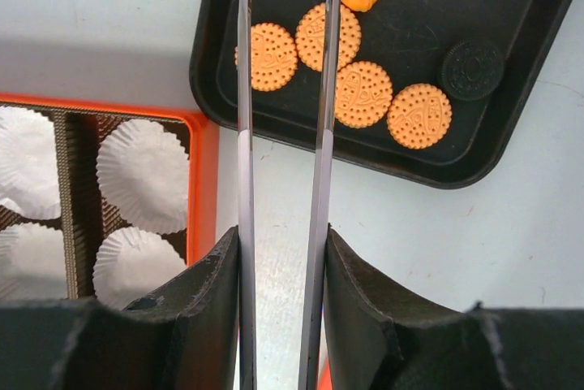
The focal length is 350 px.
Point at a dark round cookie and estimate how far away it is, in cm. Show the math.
Location: (471, 72)
Edge pixels: (440, 69), (503, 69)
Size in the image = 503 - 440 = 63 px
True size: about 4.4 cm
Depth = focal length * true size / size in the image = 350 * 4.4 / 63 = 24.4 cm
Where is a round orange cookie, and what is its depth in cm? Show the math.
Location: (363, 83)
Edge pixels: (363, 62), (363, 127)
Size in the image = 127 - 62 = 65 px
True size: about 4.8 cm
Depth = focal length * true size / size in the image = 350 * 4.8 / 65 = 25.8 cm
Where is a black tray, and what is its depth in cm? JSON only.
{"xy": [411, 28], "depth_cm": 26.0}
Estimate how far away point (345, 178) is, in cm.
29.3
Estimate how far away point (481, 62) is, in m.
0.251
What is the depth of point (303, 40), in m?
0.259
